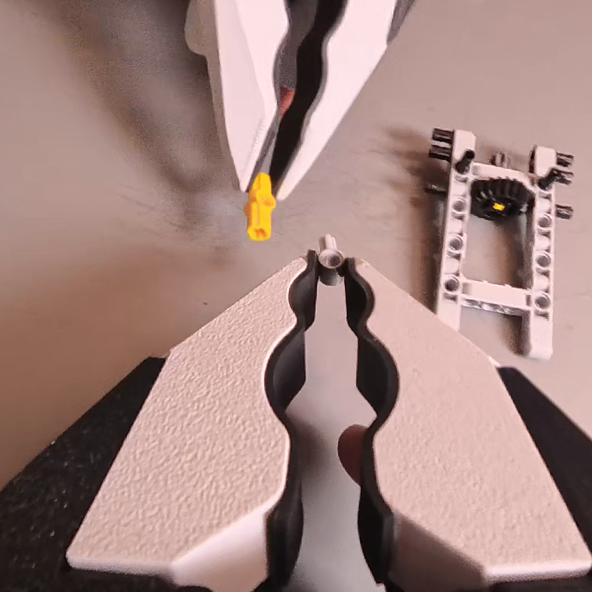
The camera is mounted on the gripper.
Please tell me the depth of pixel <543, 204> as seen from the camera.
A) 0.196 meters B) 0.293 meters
A)
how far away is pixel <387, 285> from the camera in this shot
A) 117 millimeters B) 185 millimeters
A)
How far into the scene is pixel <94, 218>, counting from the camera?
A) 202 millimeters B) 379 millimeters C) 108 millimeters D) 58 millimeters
A)
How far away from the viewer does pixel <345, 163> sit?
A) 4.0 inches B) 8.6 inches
B)
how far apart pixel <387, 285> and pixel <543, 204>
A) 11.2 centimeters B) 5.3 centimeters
A)
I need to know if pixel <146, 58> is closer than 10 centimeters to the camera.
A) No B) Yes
A)
